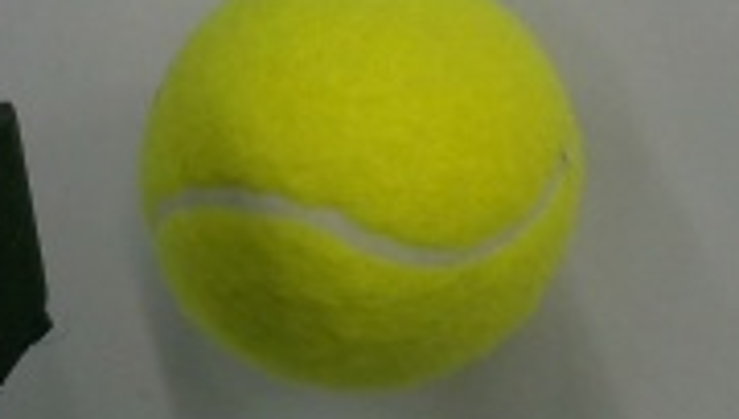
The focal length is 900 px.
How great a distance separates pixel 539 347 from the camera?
16.6 centimetres

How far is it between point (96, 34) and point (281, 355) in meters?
0.09

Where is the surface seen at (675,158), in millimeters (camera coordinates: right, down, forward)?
(61, -10, 174)

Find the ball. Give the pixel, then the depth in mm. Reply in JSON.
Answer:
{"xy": [359, 174], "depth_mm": 108}

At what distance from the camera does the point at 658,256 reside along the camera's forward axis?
0.17 m

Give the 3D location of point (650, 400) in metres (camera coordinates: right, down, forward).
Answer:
(0.052, 0.035, 0.163)

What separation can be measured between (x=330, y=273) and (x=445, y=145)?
0.02 metres

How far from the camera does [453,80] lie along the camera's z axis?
0.11 m

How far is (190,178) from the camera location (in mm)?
117

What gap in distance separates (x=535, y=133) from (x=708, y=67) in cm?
8.0

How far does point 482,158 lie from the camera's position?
0.11m

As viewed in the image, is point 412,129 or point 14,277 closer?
point 14,277

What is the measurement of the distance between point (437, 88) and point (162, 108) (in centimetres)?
4.1

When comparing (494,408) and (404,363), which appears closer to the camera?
(404,363)

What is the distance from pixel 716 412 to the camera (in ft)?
0.53

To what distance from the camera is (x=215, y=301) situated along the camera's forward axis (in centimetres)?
12.0

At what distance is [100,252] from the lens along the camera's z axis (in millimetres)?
172
